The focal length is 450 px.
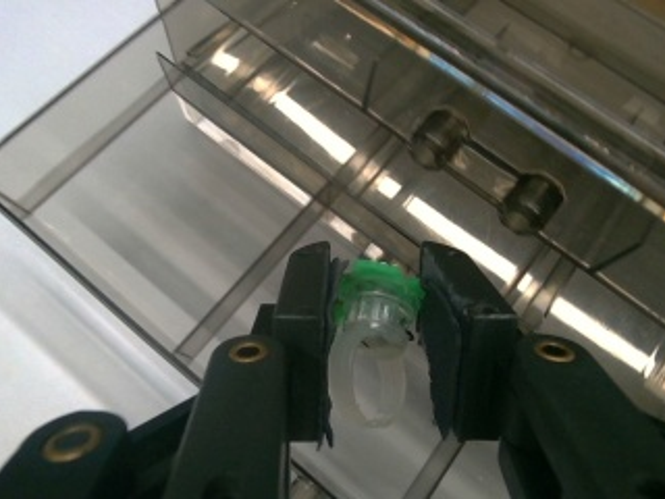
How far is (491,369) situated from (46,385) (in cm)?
15.1

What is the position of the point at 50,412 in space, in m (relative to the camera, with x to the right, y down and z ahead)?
(-0.094, 0.055, 0.151)

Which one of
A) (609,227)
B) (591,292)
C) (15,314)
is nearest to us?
(609,227)

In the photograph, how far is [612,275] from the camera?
0.11 m

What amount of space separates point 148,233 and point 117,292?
2.5 centimetres

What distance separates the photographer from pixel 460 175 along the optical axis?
102mm

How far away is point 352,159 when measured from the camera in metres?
0.20

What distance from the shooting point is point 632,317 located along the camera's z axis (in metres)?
0.18

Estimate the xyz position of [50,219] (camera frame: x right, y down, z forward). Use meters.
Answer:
(-0.110, -0.012, 0.177)

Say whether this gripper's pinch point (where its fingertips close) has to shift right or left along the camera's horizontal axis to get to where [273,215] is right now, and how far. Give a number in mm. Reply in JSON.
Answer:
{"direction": "left", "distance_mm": 34}

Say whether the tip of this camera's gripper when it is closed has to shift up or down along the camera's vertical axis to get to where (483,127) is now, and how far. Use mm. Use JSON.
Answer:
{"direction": "up", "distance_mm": 33}

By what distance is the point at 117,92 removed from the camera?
7.96 inches

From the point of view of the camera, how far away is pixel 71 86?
0.661 ft

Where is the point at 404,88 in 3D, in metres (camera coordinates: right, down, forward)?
(0.017, -0.038, 0.106)

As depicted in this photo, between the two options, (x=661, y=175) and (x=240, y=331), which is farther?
(x=240, y=331)

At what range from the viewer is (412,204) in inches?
7.63

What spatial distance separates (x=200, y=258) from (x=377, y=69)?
103 millimetres

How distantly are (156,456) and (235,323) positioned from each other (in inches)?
4.22

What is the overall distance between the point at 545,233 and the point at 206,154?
5.52 inches

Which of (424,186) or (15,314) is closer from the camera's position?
(15,314)

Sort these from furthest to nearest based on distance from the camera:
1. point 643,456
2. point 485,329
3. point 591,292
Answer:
point 591,292 > point 485,329 > point 643,456

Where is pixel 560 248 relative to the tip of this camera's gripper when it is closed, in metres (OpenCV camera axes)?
(0.046, -0.007, -0.002)

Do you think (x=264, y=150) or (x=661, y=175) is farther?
(x=264, y=150)

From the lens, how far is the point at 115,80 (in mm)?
205

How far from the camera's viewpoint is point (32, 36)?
8.27 inches

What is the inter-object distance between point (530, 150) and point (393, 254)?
9.3cm

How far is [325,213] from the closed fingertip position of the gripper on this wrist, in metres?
0.08
